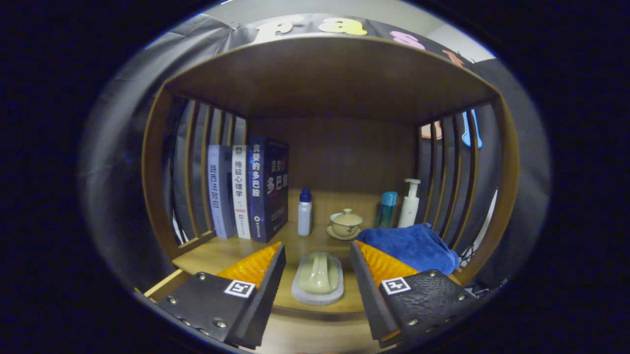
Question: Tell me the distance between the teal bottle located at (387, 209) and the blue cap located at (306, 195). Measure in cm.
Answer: 20.3

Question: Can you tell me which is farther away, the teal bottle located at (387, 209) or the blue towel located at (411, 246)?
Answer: teal bottle

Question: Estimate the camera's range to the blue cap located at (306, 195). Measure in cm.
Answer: 38.4

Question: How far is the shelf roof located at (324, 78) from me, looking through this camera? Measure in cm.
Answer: 21.8

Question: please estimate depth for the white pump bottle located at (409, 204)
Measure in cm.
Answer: 35.5

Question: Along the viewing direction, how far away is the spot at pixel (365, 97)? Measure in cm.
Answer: 27.9

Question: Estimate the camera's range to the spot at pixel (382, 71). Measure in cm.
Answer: 17.2

